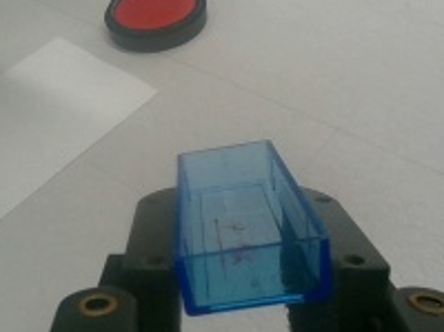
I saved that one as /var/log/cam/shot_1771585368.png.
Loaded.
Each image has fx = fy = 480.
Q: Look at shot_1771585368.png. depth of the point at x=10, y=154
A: Depth: 10.5 inches.
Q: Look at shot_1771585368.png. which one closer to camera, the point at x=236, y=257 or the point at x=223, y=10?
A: The closer one is the point at x=236, y=257.
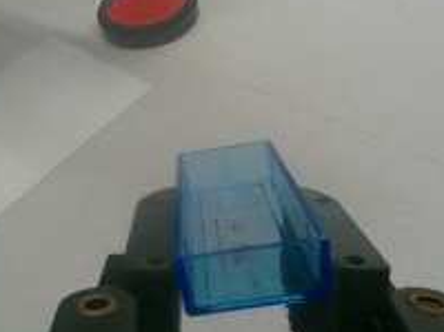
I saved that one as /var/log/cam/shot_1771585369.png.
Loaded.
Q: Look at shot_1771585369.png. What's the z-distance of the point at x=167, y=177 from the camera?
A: Approximately 9.7 inches.
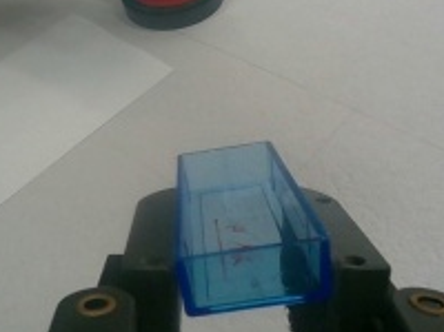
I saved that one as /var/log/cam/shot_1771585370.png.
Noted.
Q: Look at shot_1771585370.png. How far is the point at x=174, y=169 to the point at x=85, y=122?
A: Roughly 2.5 inches in a straight line.
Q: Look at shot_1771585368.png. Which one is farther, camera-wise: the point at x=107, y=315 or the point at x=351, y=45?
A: That's the point at x=351, y=45.
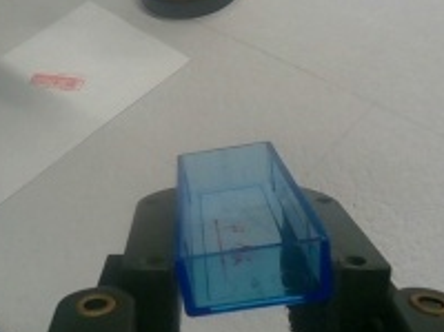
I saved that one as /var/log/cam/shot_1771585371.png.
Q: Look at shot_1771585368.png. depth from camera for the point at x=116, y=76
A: Roughly 11.9 inches.
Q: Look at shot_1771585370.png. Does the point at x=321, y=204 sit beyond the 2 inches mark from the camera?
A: Yes.
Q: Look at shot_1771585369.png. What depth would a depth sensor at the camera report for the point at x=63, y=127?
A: Somewhere near 11.0 inches.
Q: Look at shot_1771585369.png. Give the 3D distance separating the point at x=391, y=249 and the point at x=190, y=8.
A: approx 8.0 inches
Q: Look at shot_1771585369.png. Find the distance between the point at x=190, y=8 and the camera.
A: The camera is 12.7 inches from the point at x=190, y=8.
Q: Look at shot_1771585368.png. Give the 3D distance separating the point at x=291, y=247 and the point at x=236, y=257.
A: About 0.4 inches, straight-line.
